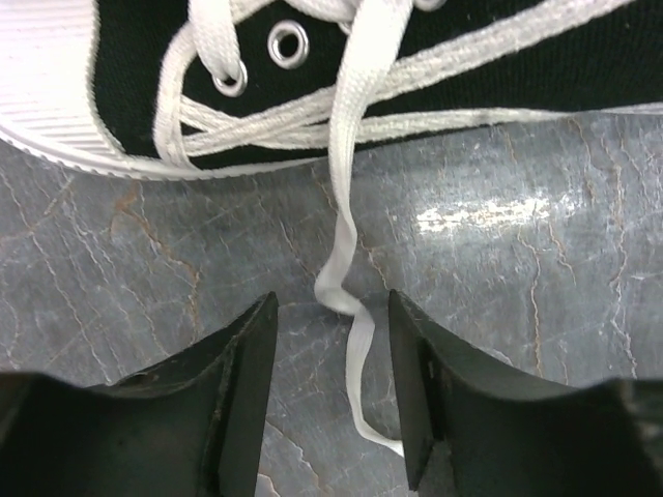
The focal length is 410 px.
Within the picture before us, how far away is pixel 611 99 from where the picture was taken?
0.081 metres

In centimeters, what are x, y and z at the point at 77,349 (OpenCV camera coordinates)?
(-10.7, 4.1, 16.5)

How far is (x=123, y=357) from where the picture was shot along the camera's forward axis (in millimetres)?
166

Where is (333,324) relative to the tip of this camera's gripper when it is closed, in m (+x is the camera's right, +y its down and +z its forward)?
(0.000, 0.011, 0.010)

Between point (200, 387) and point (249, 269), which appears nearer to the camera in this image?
point (200, 387)

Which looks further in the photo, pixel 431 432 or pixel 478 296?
pixel 478 296

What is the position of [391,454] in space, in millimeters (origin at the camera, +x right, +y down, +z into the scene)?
(23, 89, 177)

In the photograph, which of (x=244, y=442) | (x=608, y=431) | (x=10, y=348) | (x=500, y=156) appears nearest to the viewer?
(x=608, y=431)

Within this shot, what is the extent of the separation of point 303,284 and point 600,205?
4.40 inches

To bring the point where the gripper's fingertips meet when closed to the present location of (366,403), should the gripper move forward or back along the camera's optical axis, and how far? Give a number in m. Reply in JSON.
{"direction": "forward", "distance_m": 0.020}

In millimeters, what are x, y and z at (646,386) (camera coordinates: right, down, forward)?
(26, 11, 33)

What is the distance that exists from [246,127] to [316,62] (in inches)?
0.88

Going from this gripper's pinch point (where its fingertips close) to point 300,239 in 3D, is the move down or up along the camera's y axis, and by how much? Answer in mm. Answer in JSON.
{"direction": "up", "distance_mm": 22}

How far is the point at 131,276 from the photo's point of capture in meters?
0.156

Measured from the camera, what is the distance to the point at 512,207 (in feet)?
0.475

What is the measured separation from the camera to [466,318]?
0.158 m

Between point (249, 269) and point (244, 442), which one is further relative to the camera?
point (249, 269)

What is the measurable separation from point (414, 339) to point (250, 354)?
0.041m

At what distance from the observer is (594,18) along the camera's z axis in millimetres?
61

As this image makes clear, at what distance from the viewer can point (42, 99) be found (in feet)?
0.331

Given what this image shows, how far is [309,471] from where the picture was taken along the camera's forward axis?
0.592ft

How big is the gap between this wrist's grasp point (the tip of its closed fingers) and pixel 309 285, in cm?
1.2

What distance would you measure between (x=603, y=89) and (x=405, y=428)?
95mm

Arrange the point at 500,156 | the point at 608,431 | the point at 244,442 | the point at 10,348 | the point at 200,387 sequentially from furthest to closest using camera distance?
the point at 10,348 > the point at 500,156 > the point at 244,442 > the point at 200,387 > the point at 608,431

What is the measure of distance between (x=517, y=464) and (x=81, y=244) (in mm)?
159

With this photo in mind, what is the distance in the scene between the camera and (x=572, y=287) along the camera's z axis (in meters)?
0.153

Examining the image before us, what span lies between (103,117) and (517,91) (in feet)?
0.316
